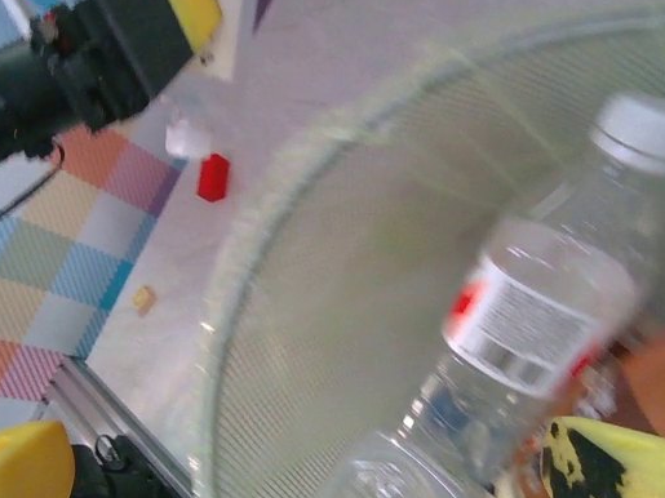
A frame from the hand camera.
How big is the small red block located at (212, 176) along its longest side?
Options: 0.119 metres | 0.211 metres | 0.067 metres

0.067 metres

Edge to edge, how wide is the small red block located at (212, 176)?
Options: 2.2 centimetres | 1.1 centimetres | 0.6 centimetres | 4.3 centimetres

4.3 centimetres

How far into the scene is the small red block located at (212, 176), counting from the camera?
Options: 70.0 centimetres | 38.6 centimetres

70.0 centimetres

